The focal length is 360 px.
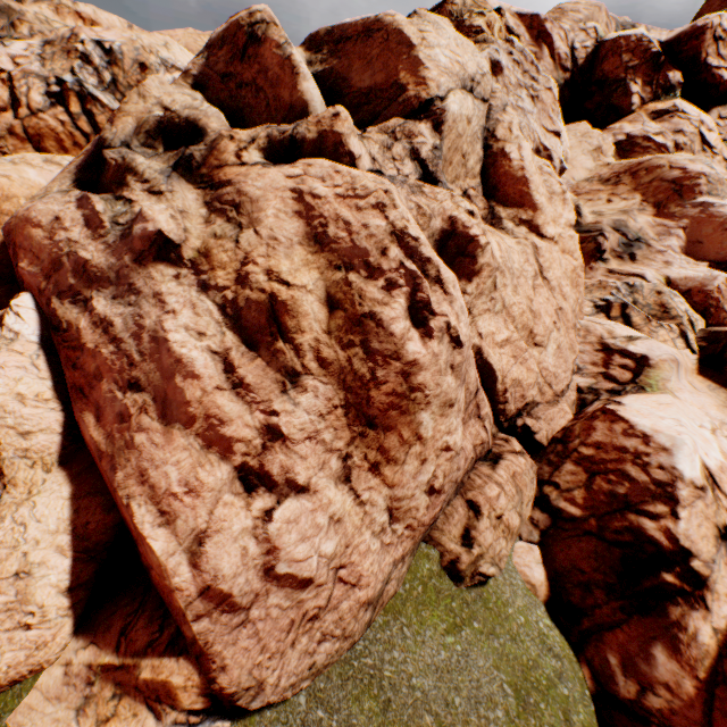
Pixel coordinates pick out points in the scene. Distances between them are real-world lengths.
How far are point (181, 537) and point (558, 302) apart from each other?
9.46 m

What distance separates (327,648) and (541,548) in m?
4.19

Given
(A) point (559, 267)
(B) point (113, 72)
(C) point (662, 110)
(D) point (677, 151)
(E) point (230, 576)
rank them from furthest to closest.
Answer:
(B) point (113, 72) > (C) point (662, 110) > (D) point (677, 151) > (A) point (559, 267) > (E) point (230, 576)

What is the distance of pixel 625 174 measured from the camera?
52.3ft

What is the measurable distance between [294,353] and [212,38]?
7.49m

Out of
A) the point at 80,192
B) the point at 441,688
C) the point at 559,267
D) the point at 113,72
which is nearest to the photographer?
the point at 441,688

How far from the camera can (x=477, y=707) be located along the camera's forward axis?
509 cm

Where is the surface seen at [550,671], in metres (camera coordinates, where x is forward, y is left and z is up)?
(5.57, -2.86, -4.73)

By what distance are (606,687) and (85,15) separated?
3650 inches

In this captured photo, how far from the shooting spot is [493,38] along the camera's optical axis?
18.3m

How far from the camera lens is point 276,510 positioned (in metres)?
4.66

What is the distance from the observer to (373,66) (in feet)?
26.9

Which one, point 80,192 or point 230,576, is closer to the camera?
point 230,576

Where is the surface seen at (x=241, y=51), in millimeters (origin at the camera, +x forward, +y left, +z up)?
(7504, 2521, 6437)

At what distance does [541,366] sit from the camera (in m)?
8.69

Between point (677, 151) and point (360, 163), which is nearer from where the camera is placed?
point (360, 163)

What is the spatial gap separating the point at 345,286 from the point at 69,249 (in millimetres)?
4613

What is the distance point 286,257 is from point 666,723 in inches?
332

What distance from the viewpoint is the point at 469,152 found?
8695mm

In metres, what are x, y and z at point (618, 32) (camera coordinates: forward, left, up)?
(22.41, -15.72, 20.41)

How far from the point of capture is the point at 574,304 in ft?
32.9

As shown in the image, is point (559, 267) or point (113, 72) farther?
point (113, 72)

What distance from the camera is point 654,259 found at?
44.1 ft
